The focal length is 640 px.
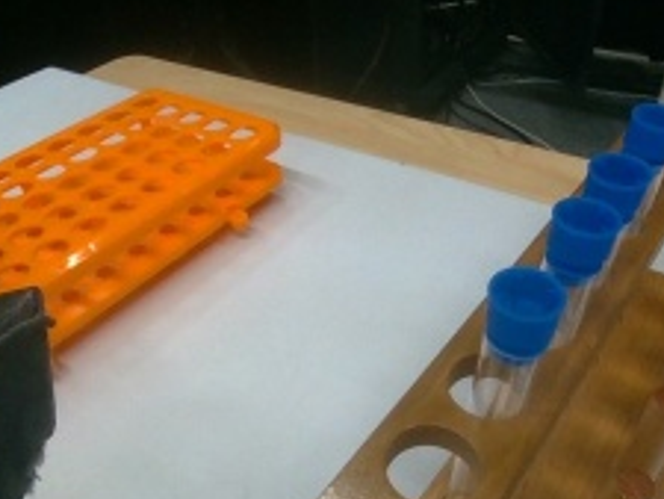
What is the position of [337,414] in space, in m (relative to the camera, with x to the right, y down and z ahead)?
(0.002, 0.071, 0.271)

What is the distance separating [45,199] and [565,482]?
0.284m

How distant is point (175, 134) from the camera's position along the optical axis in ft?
1.263

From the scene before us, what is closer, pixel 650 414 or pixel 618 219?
pixel 618 219

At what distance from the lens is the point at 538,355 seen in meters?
0.147

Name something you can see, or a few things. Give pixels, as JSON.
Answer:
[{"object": "wooden rack", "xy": [559, 411]}]

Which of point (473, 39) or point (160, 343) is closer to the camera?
point (160, 343)

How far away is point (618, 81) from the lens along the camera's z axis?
6.481 feet

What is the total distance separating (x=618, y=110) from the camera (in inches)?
72.25

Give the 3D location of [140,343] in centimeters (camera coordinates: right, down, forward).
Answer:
(-9.6, 4.7, 31.2)

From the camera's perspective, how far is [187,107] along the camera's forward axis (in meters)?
0.415

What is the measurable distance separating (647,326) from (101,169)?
29.3 centimetres

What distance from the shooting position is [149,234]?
346 millimetres

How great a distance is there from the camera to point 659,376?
0.851 ft

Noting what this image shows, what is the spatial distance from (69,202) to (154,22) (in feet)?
4.617

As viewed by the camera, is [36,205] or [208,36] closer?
[36,205]

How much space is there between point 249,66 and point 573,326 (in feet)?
5.323

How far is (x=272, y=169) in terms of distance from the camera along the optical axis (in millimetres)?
398
